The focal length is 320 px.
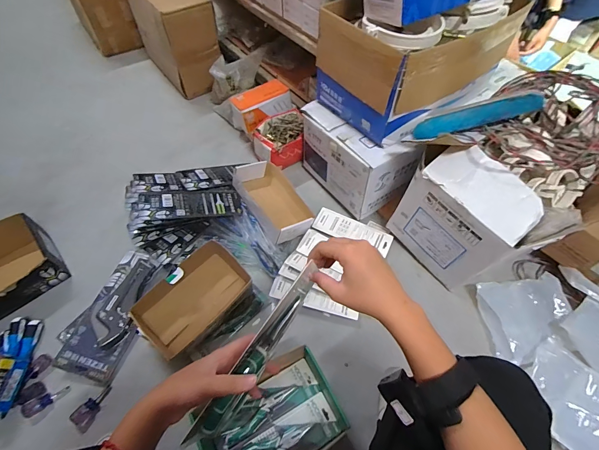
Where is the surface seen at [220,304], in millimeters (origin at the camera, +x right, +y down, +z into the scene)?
(-191, 192, 773)

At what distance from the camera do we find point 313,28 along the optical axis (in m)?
0.883

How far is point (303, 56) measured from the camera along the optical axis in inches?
46.03

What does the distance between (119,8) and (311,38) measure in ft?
3.263

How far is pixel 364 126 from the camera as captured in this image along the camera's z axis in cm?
80.8

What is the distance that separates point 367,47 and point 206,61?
791mm

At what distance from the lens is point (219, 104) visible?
126.2 cm

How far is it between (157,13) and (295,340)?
1136 millimetres

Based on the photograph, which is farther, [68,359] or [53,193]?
[53,193]

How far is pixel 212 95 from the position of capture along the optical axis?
1.285 m

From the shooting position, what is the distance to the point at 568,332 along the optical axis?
0.719m

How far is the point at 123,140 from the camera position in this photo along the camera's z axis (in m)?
1.157

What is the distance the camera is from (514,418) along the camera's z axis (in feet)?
1.139

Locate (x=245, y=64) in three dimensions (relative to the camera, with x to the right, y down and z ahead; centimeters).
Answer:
(-20.5, -61.0, 121.1)

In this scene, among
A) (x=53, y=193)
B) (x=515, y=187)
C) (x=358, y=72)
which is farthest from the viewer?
(x=53, y=193)

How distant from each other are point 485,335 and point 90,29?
6.084 feet

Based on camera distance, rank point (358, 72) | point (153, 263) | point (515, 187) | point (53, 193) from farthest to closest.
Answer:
1. point (53, 193)
2. point (153, 263)
3. point (358, 72)
4. point (515, 187)

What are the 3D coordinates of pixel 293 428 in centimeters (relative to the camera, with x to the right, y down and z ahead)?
(-1.2, 38.3, 59.9)

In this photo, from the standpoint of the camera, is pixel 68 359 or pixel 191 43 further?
pixel 191 43

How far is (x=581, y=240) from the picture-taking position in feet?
2.529

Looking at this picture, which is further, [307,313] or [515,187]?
[307,313]

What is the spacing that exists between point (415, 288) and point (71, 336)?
2.724 feet

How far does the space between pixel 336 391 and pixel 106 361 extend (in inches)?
19.65
